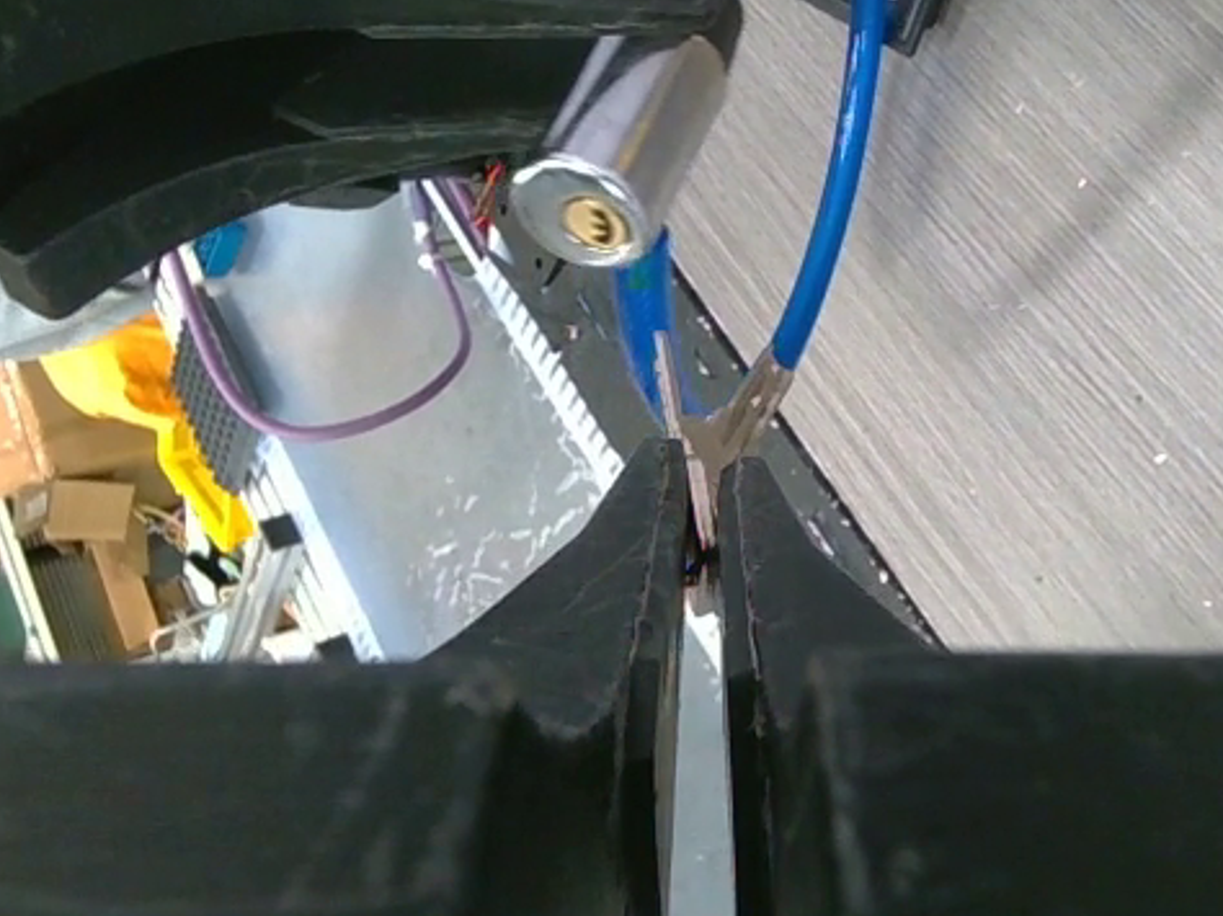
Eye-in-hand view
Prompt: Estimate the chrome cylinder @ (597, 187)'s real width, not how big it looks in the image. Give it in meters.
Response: Probably around 0.023 meters.

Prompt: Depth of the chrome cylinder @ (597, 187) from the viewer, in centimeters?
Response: Close to 17.5 centimeters.

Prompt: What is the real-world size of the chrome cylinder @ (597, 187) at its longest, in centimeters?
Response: 4.4 centimeters or so.

